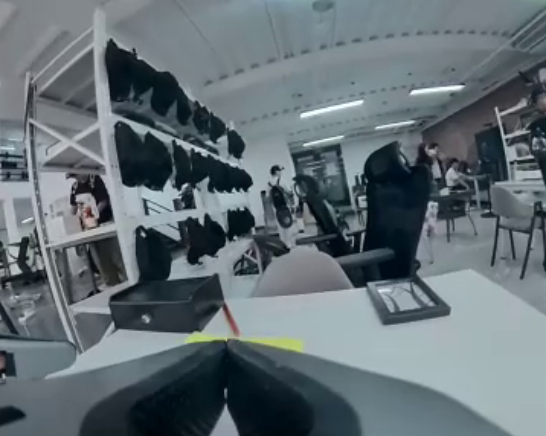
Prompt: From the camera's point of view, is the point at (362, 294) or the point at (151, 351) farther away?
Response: point at (362, 294)

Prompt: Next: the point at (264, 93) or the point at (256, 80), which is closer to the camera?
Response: point at (256, 80)

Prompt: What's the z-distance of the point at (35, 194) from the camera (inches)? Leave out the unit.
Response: 29.1

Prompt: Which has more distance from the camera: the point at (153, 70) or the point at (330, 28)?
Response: point at (330, 28)

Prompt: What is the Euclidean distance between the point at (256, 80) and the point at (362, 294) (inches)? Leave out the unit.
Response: 127.9

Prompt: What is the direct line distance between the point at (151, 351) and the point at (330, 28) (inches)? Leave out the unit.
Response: 131.0

